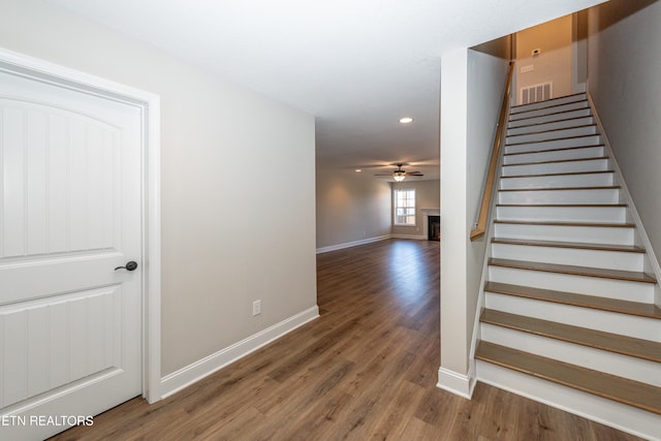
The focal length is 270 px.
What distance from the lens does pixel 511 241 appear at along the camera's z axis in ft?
8.42

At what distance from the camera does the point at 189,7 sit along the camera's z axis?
1439 mm

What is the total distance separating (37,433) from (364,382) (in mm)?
1872

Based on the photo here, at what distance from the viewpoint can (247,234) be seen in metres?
2.36

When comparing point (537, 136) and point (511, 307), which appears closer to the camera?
point (511, 307)

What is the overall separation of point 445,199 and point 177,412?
86.8 inches

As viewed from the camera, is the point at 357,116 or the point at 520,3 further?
the point at 357,116

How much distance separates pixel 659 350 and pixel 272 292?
270 cm

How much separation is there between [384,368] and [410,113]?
8.44 ft

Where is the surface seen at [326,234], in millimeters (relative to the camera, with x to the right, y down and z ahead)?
(-104, 415, 7828)

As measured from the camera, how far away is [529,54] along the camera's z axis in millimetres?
5594

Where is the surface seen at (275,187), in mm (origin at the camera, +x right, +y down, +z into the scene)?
(-530, -317, 2615)

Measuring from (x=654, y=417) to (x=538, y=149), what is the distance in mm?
3034

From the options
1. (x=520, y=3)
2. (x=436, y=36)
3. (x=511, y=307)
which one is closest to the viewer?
(x=520, y=3)

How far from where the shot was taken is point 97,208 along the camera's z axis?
1621 mm

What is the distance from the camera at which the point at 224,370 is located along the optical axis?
2137 millimetres

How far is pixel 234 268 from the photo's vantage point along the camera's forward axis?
2266mm

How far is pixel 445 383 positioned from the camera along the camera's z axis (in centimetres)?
189

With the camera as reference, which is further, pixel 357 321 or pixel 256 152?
pixel 357 321

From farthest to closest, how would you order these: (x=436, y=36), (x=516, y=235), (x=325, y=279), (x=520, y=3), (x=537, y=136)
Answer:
(x=325, y=279)
(x=537, y=136)
(x=516, y=235)
(x=436, y=36)
(x=520, y=3)

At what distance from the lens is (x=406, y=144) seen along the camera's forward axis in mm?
4520

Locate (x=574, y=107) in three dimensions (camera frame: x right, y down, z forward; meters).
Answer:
(3.62, -1.67, 4.04)

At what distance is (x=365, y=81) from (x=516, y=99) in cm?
499
